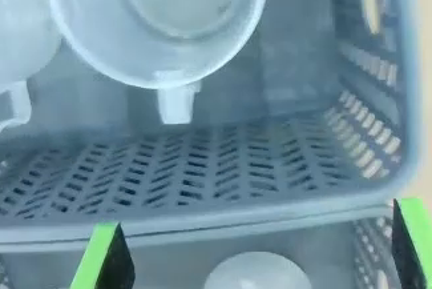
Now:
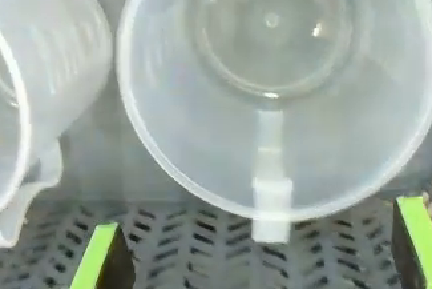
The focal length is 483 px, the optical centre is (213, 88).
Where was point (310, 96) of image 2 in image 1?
[220, 32]
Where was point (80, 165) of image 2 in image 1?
[48, 115]
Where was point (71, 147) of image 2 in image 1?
[40, 100]
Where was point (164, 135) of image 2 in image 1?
[83, 38]
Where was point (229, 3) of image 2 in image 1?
out of view
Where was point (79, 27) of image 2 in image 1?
out of view
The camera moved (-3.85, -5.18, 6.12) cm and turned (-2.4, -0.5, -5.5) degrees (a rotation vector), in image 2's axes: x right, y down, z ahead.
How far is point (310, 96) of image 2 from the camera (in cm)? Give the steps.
In image 1: (220, 32)
Lens distortion: small
Corrected for the turn = (220, 32) rotated by (2.4, 0.5, 5.5) degrees = (231, 13)
Shift in y = 13 - 96 = -83 px
Pixels from centre = 13 - 88 = -75 px
Depth = (focal length * move down - pixels from centre * move ahead) / shift = (483 * (-5.18) - (-75) * 6.12) / (-83) = (-2501.94 - (-459)) / (-83) = -2042.94 / (-83) = 24.6 cm
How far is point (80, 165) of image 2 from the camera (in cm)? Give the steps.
In image 1: (48, 115)
Lens distortion: too large to triangulate
Depth by eye ~ 27.6 cm
